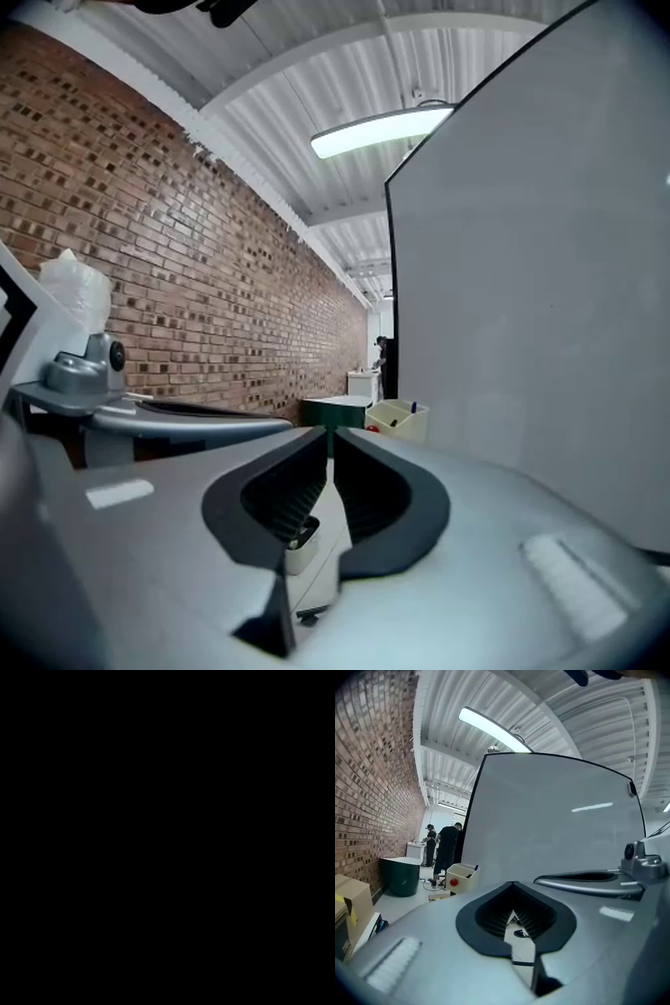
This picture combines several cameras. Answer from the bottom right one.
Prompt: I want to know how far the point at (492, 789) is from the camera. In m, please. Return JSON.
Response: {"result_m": 0.520}

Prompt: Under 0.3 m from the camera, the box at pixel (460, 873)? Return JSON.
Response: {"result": false}

